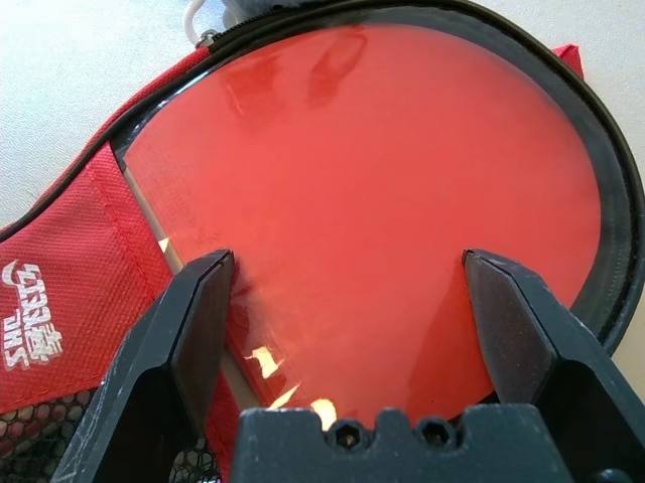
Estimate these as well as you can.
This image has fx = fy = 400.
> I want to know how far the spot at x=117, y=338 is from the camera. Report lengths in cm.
About 11.6 centimeters.
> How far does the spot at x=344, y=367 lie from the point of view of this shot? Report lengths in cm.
About 12.0 centimeters.
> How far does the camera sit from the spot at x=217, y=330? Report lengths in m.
About 0.104 meters.
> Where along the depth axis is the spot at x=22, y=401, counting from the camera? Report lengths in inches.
About 4.4 inches.
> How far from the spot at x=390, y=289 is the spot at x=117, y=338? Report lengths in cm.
About 8.4 centimeters.
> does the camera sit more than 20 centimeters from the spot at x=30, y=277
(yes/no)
No.
